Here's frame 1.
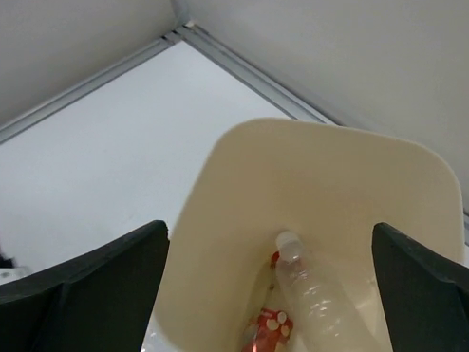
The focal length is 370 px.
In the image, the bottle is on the right.
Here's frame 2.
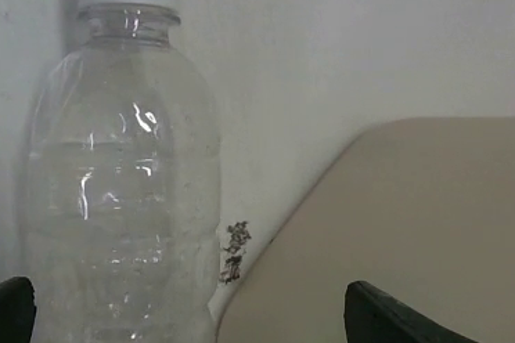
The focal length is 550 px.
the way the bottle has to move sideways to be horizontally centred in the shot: right.
